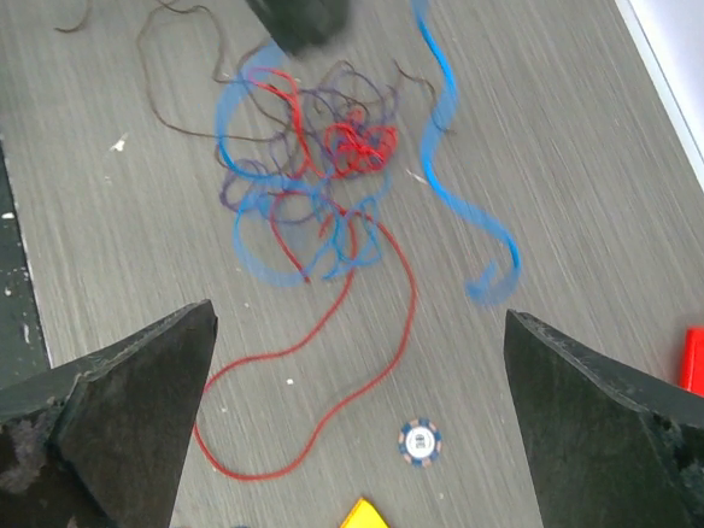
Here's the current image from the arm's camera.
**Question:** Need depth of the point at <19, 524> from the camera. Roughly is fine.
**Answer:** Roughly 7 cm.

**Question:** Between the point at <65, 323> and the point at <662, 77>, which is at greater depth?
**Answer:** The point at <662, 77> is further.

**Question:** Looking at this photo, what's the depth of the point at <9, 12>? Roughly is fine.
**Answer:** The depth is 52 cm.

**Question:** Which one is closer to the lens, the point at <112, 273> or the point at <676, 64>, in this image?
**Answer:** The point at <112, 273> is nearer the lens.

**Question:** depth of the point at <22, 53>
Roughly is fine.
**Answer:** That's 51 cm.

